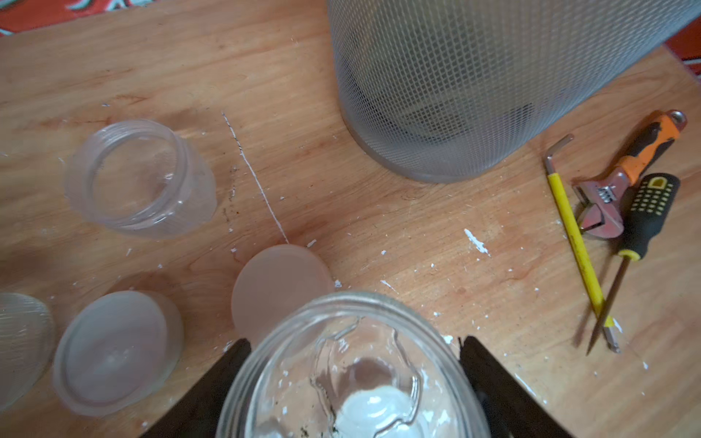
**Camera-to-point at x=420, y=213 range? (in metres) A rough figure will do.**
The range from the camera to the point at x=420, y=213 is 0.25 meters.

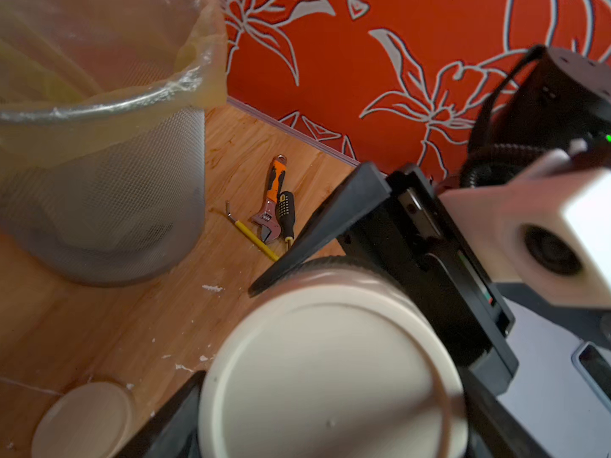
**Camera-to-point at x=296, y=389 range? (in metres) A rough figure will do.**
The range from the camera to the point at x=296, y=389 is 0.08 meters.

